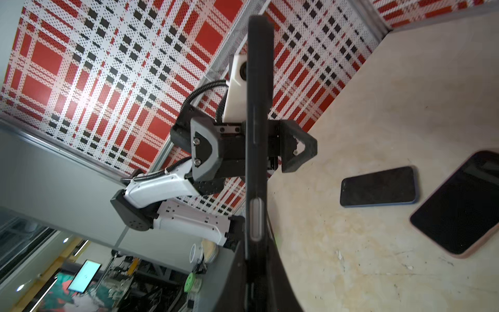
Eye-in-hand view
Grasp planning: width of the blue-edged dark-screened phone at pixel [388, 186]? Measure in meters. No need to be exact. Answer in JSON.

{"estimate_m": 0.07}

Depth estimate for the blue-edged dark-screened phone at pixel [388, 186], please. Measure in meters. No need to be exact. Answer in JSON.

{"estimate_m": 0.35}

